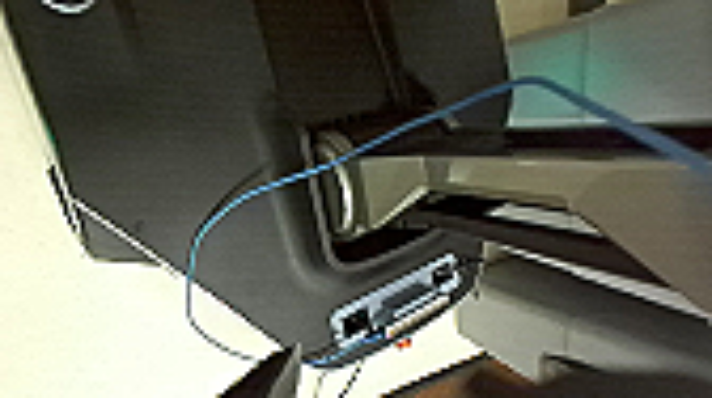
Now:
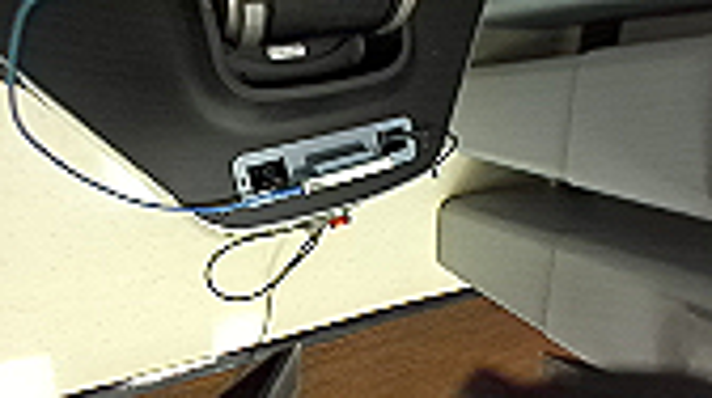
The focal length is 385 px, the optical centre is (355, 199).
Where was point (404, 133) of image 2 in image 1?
[450, 267]
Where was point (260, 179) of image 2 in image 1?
[350, 325]
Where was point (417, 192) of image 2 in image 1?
hidden
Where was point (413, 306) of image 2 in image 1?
[440, 376]
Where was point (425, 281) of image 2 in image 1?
[446, 350]
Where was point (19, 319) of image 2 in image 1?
out of view
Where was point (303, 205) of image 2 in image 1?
[381, 340]
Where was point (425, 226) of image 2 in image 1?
hidden
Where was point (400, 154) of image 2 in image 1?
[448, 285]
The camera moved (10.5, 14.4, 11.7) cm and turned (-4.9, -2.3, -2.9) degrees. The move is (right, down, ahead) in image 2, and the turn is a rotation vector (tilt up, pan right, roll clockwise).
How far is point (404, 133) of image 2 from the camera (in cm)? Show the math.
In image 1: (450, 267)
Lens distortion: small
Corrected for the turn = (450, 267) rotated by (4.9, 2.3, 2.9) degrees = (463, 239)
Parallax in y = 239 - 133 = 106 px
Pixels from centre = 239 - 199 = 40 px
Depth = (focal length × move down - pixels from centre × move ahead) / parallax = (385 × 14.4 - 40 × 11.7) / 106 = (5544 - 468) / 106 = 5076 / 106 = 47.9 cm
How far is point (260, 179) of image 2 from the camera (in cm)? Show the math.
In image 1: (350, 325)
Lens distortion: small
Corrected for the turn = (350, 325) rotated by (4.9, 2.3, 2.9) degrees = (360, 289)
Parallax in y = 289 - 179 = 110 px
Pixels from centre = 289 - 199 = 90 px
Depth = (focal length × move down - pixels from centre × move ahead) / parallax = (385 × 14.4 - 90 × 11.7) / 110 = (5544 - 1053) / 110 = 4491 / 110 = 40.8 cm
